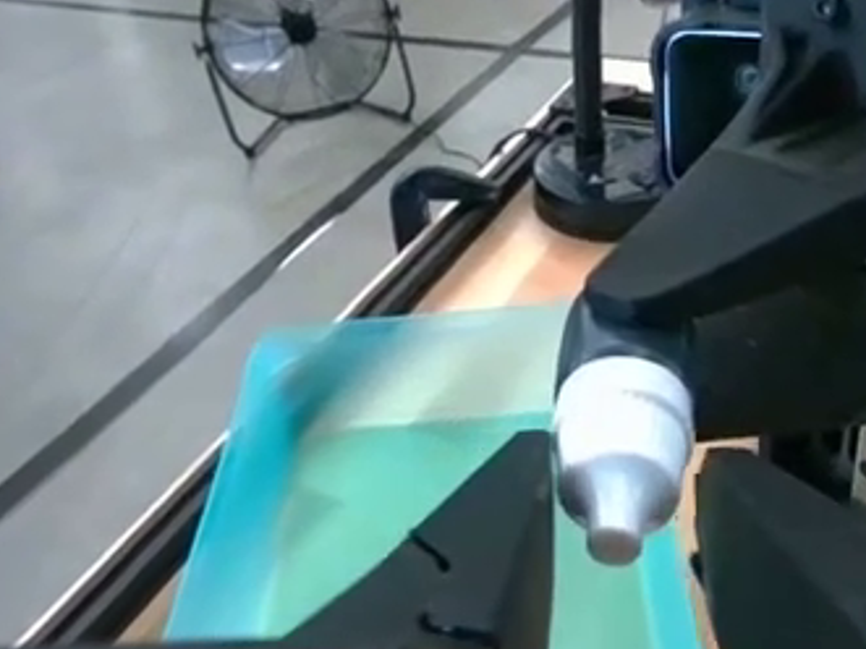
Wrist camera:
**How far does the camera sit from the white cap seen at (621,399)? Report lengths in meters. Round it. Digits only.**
0.10

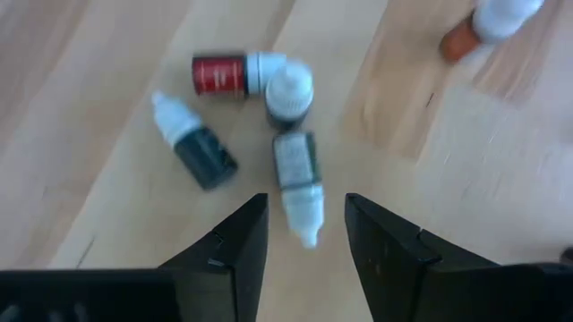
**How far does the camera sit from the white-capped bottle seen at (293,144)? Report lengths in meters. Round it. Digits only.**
0.12

